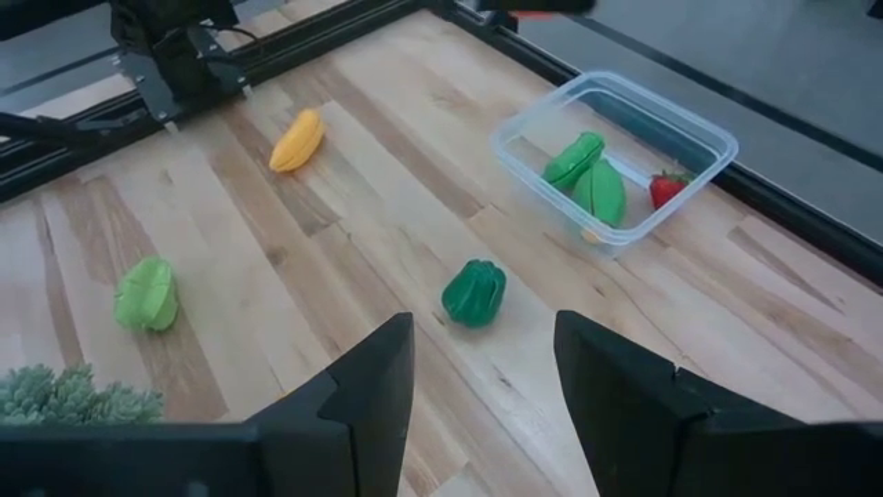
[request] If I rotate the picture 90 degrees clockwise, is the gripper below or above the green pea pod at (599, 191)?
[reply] above
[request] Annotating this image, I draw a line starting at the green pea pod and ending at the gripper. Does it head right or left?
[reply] left
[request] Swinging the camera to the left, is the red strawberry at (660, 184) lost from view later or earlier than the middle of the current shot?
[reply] earlier
